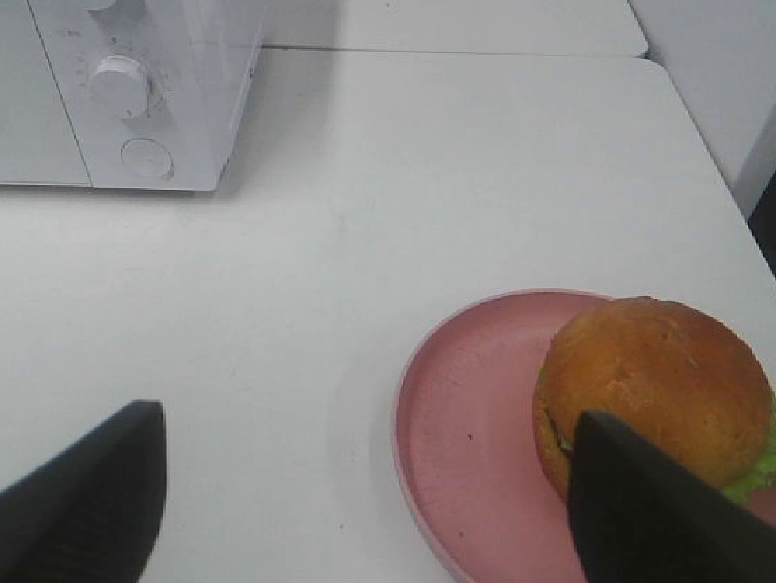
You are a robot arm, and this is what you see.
fingers -> the microwave near [139, 75]: lateral, vertical, depth? Round it. Write numbers in words.
fourteen centimetres to the left, three centimetres up, thirty-six centimetres forward
How far left or right should I steer the arm to line up with the burger near [657, 384]? Round it. Write numbers in words.
twelve centimetres to the right
Is the fingertip distance to the pink plate near [467, 440] shorter than 50 centimetres? Yes or no?
yes
How far past the fingertips, in the pointing direction, is the burger near [657, 384]? Round it. Write numbers in words.
sixteen centimetres
